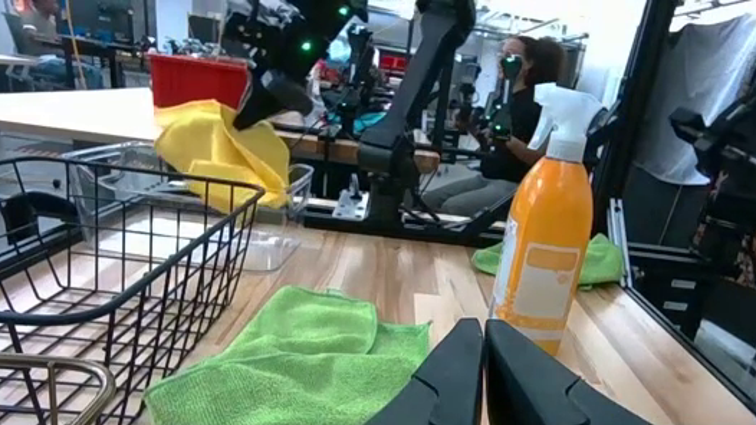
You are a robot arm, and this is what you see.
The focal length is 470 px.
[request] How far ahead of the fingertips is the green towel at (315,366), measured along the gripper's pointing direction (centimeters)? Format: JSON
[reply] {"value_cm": 21.8}
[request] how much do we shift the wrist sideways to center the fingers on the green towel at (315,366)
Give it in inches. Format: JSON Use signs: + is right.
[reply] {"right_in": -4.4}
